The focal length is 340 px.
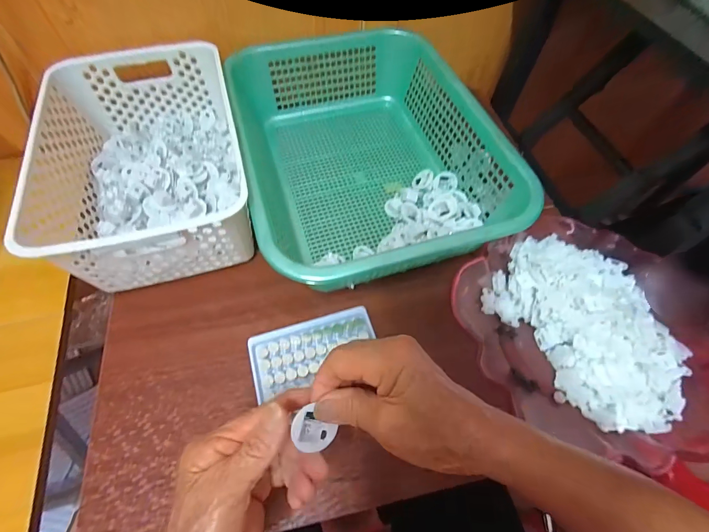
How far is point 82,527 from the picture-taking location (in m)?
0.29

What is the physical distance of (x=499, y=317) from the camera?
38.5 centimetres

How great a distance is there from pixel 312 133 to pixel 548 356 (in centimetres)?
44.9

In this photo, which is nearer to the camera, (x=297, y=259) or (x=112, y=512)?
(x=112, y=512)

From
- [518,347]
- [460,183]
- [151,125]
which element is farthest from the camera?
[151,125]

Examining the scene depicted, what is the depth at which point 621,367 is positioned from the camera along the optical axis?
334mm

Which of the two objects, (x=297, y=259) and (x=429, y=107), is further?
(x=429, y=107)

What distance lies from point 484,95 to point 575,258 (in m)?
0.43

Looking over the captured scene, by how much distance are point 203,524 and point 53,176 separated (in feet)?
1.26

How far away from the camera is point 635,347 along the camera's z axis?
13.41 inches

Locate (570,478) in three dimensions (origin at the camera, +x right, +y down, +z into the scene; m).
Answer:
(0.122, 0.120, 0.193)

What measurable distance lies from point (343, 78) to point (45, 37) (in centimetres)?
39.1

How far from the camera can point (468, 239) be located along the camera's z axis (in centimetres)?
32.4

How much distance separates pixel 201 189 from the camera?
44.4 cm

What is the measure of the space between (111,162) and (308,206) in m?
0.26

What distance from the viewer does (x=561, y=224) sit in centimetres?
40.3

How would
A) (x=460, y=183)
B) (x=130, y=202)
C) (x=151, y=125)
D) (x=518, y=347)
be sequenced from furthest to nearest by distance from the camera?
(x=151, y=125), (x=460, y=183), (x=130, y=202), (x=518, y=347)

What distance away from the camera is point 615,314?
1.151ft

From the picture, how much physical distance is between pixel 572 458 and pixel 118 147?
58.9 cm

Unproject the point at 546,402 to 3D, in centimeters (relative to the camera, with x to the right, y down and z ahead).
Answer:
(19.0, 13.6, 33.8)

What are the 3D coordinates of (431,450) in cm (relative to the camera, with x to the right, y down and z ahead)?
(4.2, 10.1, 18.7)

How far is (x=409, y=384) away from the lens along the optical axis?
0.624ft

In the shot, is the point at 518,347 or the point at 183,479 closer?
the point at 183,479
